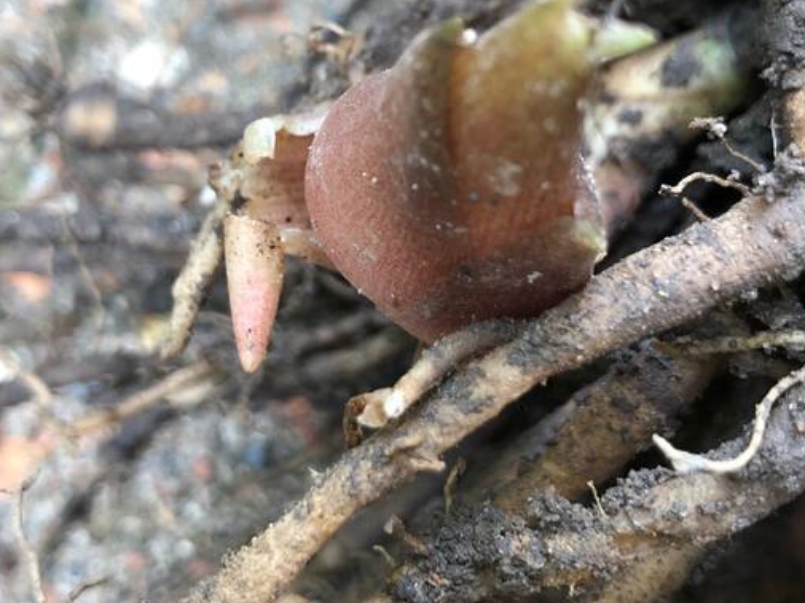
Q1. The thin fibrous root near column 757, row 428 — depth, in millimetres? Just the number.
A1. 98

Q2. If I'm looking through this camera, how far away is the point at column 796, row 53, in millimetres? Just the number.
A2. 108

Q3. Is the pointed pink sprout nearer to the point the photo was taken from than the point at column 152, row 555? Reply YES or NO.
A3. YES.

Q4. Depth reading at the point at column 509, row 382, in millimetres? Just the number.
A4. 99

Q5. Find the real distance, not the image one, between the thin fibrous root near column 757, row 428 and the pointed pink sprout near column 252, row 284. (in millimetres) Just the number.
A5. 35

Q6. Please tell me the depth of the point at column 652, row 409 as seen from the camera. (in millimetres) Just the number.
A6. 110

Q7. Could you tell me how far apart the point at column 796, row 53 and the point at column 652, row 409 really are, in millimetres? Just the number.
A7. 26

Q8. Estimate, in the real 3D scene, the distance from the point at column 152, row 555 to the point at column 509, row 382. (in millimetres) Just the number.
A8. 52

